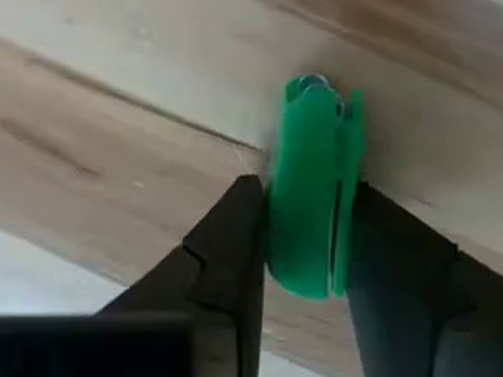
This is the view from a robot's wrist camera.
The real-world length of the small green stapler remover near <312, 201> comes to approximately 0.04 metres.
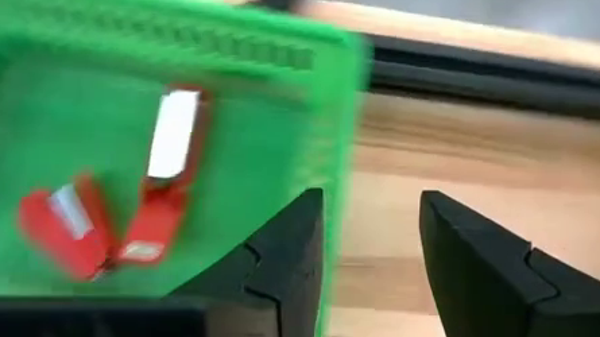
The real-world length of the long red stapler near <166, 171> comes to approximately 0.07 metres.
